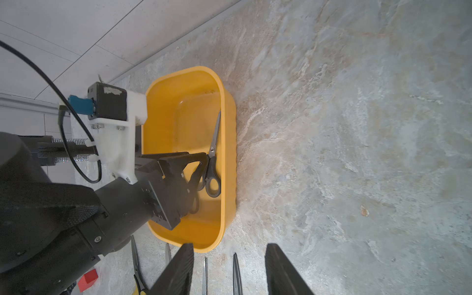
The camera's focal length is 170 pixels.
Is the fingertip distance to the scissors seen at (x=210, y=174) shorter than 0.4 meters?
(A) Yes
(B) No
A
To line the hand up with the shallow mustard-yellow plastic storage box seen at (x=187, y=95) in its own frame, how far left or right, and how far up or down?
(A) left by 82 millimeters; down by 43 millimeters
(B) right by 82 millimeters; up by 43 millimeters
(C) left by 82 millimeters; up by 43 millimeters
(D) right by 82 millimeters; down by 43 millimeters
C
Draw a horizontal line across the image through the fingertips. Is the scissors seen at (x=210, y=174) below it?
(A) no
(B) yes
A
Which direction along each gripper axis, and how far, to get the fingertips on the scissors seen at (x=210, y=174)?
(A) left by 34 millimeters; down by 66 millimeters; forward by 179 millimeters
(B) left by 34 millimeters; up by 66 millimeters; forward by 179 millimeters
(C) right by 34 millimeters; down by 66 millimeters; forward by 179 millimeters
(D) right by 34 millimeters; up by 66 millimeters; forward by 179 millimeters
A
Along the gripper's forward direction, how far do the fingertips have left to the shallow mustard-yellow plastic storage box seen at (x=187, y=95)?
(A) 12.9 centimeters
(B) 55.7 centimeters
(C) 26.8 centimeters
C
